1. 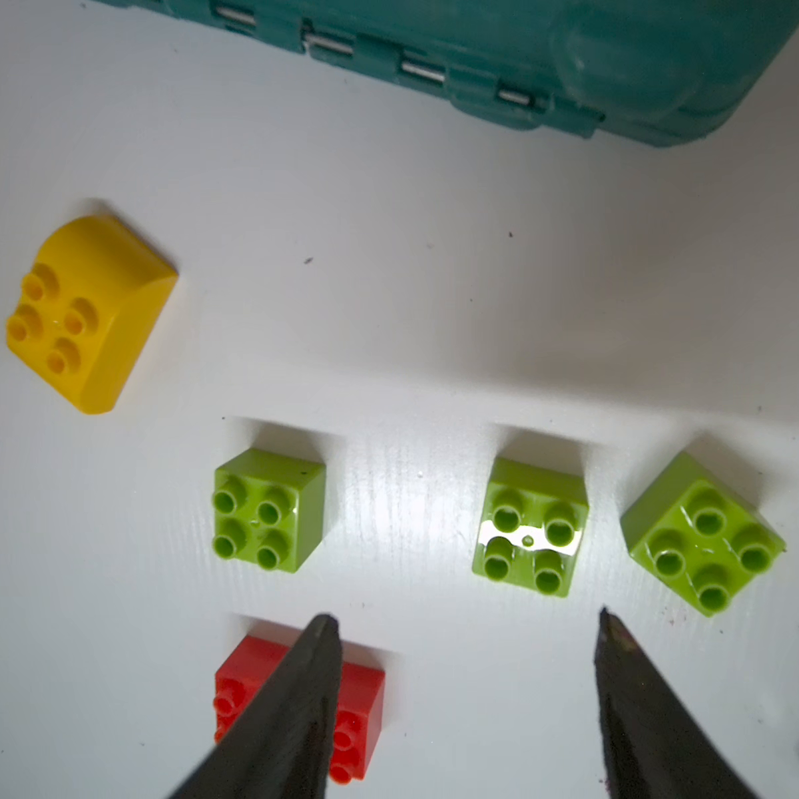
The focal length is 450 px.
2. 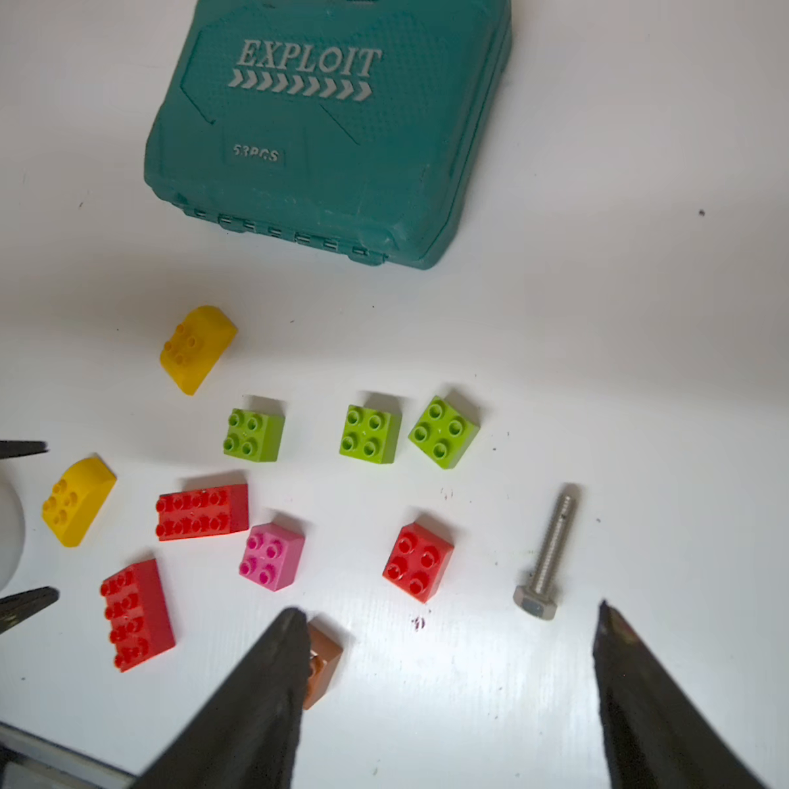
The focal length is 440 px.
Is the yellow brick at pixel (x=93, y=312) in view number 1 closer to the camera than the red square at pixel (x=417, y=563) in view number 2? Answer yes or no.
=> Yes
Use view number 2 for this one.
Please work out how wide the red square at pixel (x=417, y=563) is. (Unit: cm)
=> ~3.4 cm
